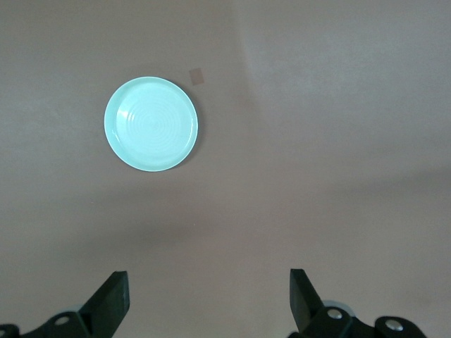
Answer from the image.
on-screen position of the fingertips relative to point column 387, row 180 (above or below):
below
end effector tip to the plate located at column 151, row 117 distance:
0.445 meters
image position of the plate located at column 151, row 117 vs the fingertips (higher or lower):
higher
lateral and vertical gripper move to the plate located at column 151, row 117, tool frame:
left by 0.144 meters, up by 0.137 meters
